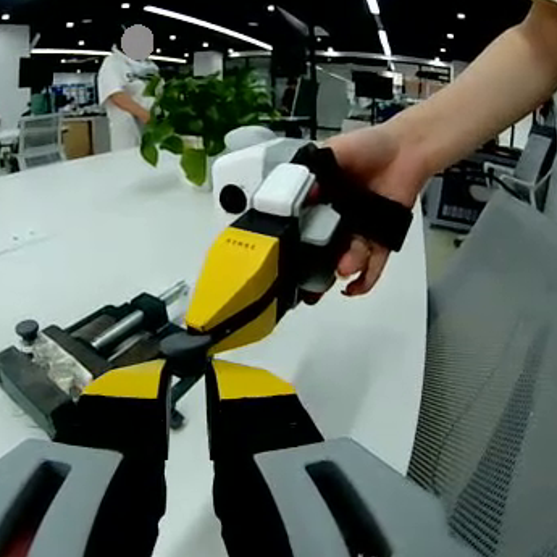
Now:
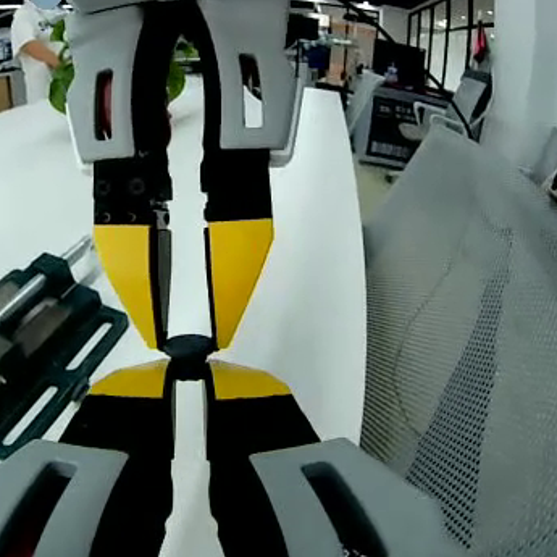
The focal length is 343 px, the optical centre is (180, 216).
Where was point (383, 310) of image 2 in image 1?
[440, 364]
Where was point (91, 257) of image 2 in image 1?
[183, 301]
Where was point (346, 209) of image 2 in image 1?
[414, 271]
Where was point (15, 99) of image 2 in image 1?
[96, 144]
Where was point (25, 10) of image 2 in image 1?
[114, 60]
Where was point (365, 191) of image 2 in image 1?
[433, 255]
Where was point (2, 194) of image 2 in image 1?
[94, 235]
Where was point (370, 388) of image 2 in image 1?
[421, 433]
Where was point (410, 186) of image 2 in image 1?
[472, 249]
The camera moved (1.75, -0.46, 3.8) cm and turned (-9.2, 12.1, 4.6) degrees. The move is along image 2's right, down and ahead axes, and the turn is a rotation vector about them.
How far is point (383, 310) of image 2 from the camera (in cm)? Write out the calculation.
In image 1: (440, 364)
Lens distortion: too large to triangulate
Depth by eye ≈ 26.3 cm
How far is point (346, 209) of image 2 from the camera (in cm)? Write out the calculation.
In image 1: (414, 271)
Lens distortion: too large to triangulate
Depth by eye ≈ 43.1 cm
